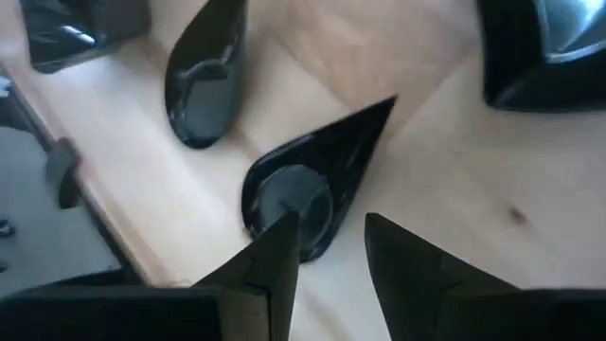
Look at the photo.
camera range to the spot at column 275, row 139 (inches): 5.5
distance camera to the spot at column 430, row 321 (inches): 2.5
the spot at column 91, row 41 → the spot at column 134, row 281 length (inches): 6.2
